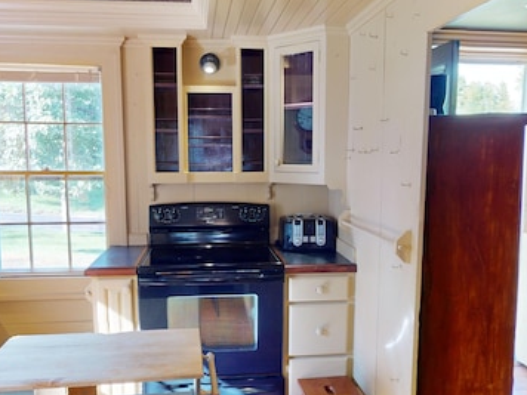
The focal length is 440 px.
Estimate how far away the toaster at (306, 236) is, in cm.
290.4
